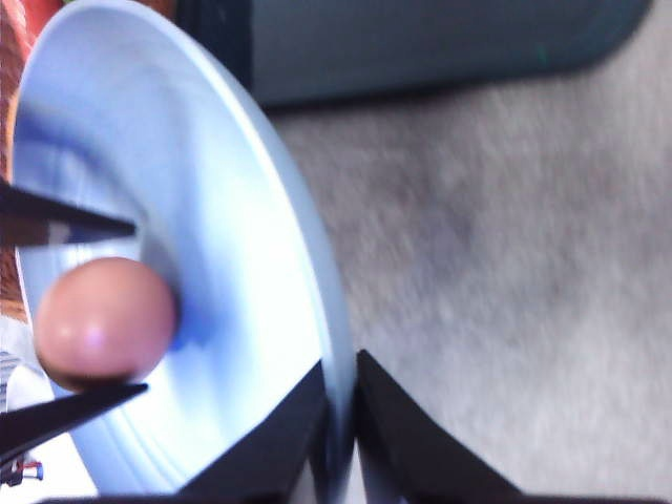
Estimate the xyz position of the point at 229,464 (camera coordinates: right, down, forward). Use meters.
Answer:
(-0.017, 0.032, 0.072)

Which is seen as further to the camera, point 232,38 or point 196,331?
point 232,38

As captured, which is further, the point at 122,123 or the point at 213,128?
the point at 122,123

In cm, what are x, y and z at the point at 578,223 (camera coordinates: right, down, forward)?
(8.2, -1.0, 16.7)

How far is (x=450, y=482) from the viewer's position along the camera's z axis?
6.8 cm

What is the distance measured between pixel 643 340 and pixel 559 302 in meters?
0.028

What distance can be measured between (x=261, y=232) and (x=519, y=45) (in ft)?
0.391

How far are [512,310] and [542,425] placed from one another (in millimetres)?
42

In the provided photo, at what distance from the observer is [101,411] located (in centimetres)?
16.5

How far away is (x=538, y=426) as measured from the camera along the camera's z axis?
0.572 ft

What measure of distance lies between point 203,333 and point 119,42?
0.320 feet

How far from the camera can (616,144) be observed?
16.0cm

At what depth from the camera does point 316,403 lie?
3.60 inches

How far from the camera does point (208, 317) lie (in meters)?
0.168

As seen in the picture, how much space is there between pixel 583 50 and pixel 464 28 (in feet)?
0.160

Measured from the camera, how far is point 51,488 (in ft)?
1.567

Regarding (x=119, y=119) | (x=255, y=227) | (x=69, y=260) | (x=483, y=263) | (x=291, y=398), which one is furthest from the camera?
(x=69, y=260)

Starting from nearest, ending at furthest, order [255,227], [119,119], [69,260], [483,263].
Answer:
1. [255,227]
2. [119,119]
3. [483,263]
4. [69,260]

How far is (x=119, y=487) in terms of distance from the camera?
182 millimetres

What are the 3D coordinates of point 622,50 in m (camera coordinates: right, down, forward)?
(0.093, -0.067, 0.159)

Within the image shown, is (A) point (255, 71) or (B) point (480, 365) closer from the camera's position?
(B) point (480, 365)

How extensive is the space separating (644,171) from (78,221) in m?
0.195

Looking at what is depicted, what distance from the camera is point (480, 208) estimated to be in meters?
0.189
